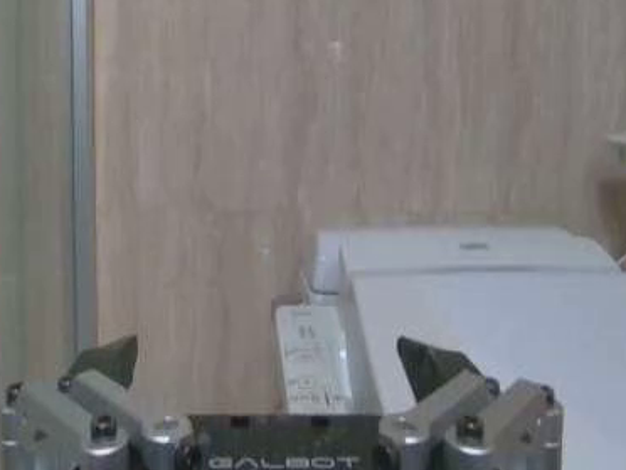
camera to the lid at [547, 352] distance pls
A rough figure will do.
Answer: 67 cm
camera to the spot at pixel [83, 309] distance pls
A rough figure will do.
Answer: 94 cm
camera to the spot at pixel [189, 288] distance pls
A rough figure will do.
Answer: 99 cm
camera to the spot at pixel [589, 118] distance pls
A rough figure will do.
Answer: 110 cm
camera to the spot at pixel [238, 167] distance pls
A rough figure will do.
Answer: 99 cm
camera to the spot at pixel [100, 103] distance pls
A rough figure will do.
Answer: 94 cm
